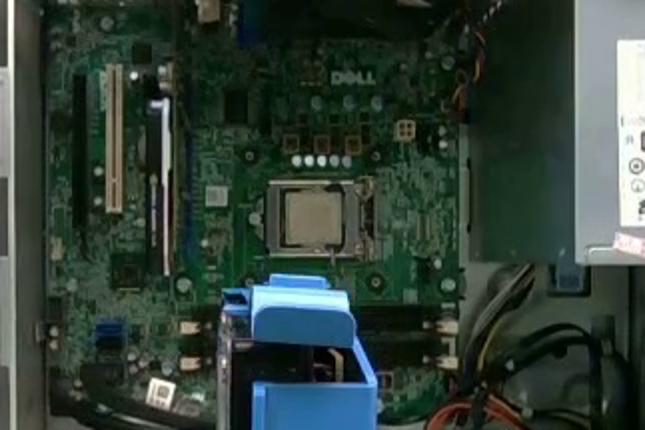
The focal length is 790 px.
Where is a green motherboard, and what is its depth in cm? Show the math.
Pixel: (216, 161)
Opposite edges: (47, 193), (457, 229)
Size in the image = sqrt((457 - 47)^2 + (229 - 193)^2) = 412 px
Physical size ≈ 24.4 cm
Distance from the camera = focal length * physical size / size in the image = 790 * 24.4 / 412 = 46.8 cm
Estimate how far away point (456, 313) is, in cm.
46.3
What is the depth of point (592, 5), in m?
0.33
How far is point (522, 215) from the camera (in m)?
0.39
